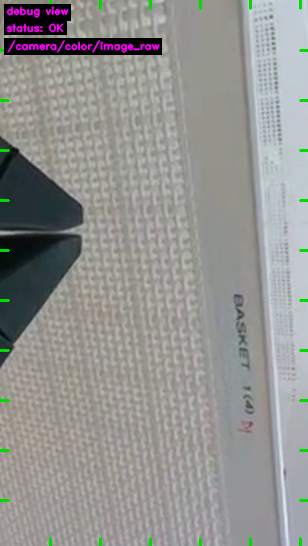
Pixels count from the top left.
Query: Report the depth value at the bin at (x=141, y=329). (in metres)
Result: 0.190 m.
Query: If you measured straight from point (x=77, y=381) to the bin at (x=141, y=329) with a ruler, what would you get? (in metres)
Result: 0.038 m.
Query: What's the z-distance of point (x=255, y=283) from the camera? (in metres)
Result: 0.168 m.
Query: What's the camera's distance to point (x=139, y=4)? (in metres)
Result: 0.152 m.
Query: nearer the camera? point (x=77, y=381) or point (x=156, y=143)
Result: Point (x=156, y=143).
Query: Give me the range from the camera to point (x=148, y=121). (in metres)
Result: 0.167 m.
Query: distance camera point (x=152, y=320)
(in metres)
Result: 0.187 m.
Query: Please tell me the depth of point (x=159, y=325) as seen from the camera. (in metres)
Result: 0.187 m.
